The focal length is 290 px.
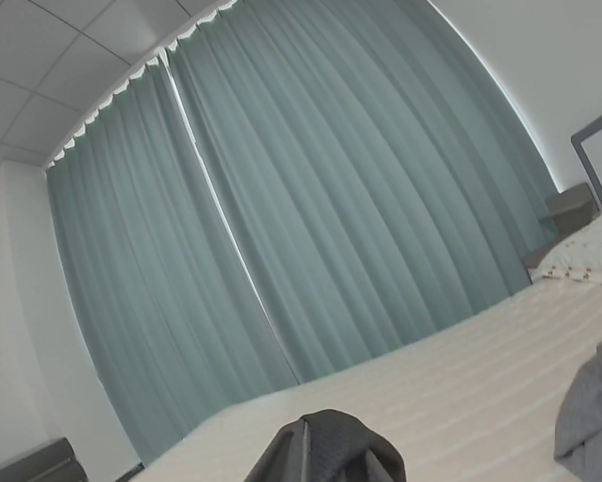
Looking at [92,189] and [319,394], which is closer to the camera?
[319,394]

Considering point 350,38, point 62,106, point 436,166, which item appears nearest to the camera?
point 436,166

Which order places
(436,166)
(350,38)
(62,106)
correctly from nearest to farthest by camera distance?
(436,166) → (350,38) → (62,106)

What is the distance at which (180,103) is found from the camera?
5.909 feet

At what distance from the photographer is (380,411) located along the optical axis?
2.042 ft

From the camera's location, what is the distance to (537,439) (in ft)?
0.91

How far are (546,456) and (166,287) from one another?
189.9cm

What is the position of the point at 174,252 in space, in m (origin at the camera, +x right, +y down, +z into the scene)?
(-0.793, 0.063, 1.720)

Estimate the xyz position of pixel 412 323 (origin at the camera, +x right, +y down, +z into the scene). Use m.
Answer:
(0.550, 0.399, 1.323)

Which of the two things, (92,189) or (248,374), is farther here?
(92,189)

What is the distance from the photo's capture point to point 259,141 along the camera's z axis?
1.61m

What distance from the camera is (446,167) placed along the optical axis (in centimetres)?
134.1

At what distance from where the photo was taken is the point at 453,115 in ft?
4.43

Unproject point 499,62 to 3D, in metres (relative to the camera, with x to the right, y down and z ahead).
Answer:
(0.981, -0.924, 1.157)

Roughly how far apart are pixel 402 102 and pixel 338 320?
1195mm

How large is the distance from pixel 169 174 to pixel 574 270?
210.0 centimetres

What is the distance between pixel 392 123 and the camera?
4.671 ft

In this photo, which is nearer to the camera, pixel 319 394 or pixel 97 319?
pixel 319 394

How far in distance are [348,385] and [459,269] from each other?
0.80 m

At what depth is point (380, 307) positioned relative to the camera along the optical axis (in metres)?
1.37

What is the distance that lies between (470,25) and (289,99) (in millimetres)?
1071

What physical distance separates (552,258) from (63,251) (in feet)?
10.53

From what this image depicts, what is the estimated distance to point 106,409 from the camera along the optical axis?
1.78 m
